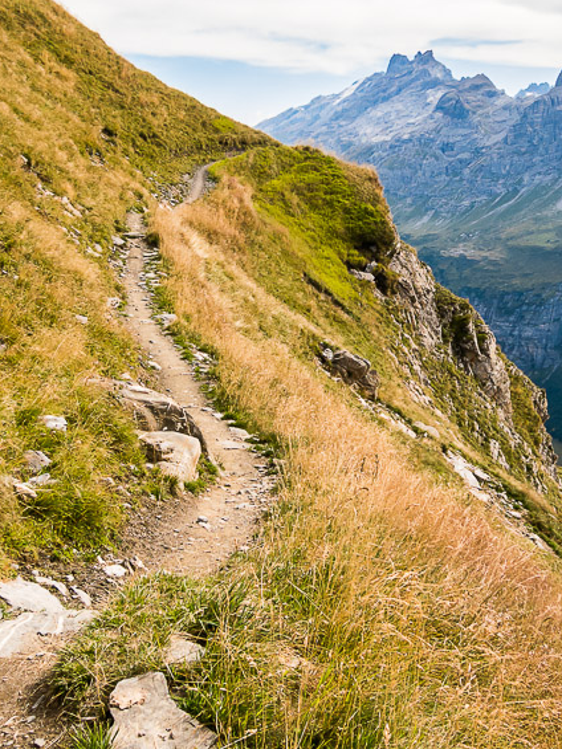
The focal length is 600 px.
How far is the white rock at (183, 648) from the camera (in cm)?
452.0
